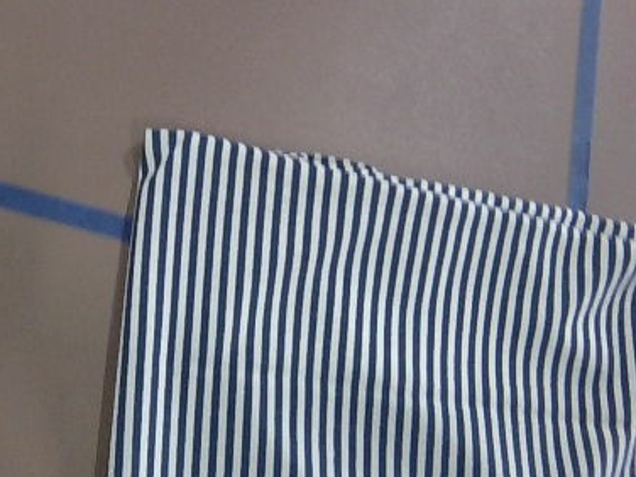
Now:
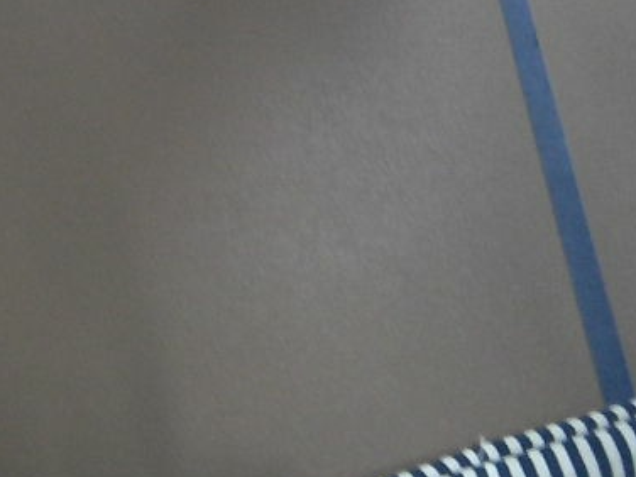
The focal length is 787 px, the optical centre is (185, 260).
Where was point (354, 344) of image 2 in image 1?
[469, 83]
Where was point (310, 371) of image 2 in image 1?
[438, 89]
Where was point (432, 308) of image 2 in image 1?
[523, 78]
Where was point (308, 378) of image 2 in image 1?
[436, 92]
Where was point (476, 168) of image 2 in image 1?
[577, 7]
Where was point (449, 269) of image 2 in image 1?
[541, 60]
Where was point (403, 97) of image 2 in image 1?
out of view
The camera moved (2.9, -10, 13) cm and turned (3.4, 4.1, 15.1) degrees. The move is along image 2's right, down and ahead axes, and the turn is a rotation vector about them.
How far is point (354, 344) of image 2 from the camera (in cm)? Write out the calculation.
In image 1: (469, 83)
Lens distortion: small
Corrected for the turn = (469, 83) rotated by (-3.4, -4.1, -15.1) degrees = (357, 76)
Disparity in y = 76 − 344 = -268 px
Pixels from centre = 76 − 260 = -184 px
Depth = (focal length × move down − pixels from centre × move ahead) / disparity = (787 × (-10) − (-184) × 13) / (-268) = (-7870 − (-2392)) / (-268) = -5478 / (-268) = 20.4 cm
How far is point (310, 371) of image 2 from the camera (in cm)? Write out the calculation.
In image 1: (438, 89)
Lens distortion: small
Corrected for the turn = (438, 89) rotated by (-3.4, -4.1, -15.1) degrees = (330, 89)
Disparity in y = 89 − 371 = -282 px
Pixels from centre = 89 − 260 = -171 px
Depth = (focal length × move down − pixels from centre × move ahead) / disparity = (787 × (-10) − (-171) × 13) / (-282) = (-7870 − (-2223)) / (-282) = -5647 / (-282) = 20.0 cm
